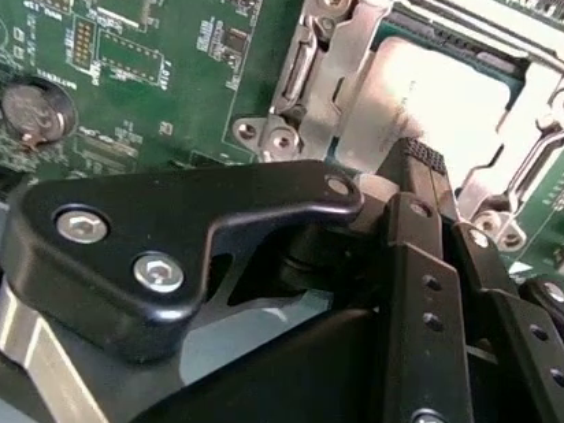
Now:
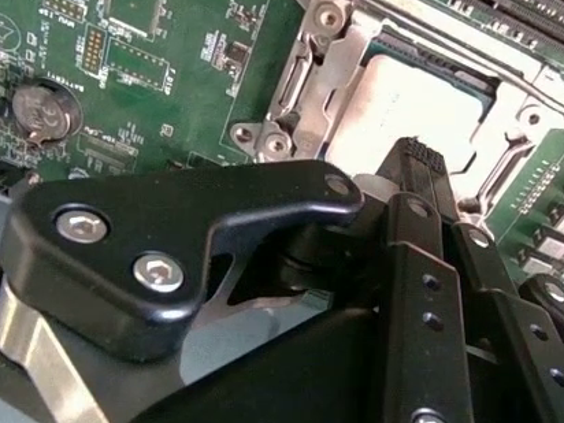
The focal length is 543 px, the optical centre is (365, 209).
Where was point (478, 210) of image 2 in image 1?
[507, 207]
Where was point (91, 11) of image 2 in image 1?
[77, 1]
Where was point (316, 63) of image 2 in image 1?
[322, 49]
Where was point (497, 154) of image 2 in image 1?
[527, 144]
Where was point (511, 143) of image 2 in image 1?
[543, 132]
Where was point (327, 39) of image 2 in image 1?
[332, 21]
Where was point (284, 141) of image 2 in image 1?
[290, 137]
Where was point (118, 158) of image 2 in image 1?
[117, 159]
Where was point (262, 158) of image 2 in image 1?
[267, 155]
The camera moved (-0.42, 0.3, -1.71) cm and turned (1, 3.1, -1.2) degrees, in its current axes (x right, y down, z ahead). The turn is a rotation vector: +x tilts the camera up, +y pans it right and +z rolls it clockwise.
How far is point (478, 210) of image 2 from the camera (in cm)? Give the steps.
In image 1: (507, 207)
Lens distortion: small
Without the rotation = (507, 207) rotated by (-1, -3.1, 1.2) degrees = (476, 219)
Disparity in y = 219 - 210 = 9 px, too small to triangulate
Depth ≈ 18.8 cm
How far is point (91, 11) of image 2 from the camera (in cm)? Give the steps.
In image 1: (77, 1)
Lens distortion: small
Without the rotation = (77, 1) rotated by (-1, -3.1, 1.2) degrees = (45, -1)
Disparity in x = 45 - 91 = -46 px
Pixels from centre = 45 - 365 = -320 px
Depth = (focal length * move right - pixels from centre * move ahead) / disparity = (543 * (-0.42) - (-320) * (-1.71)) / (-46) = (-228.06 - 547.2) / (-46) = -775.26 / (-46) = 16.9 cm
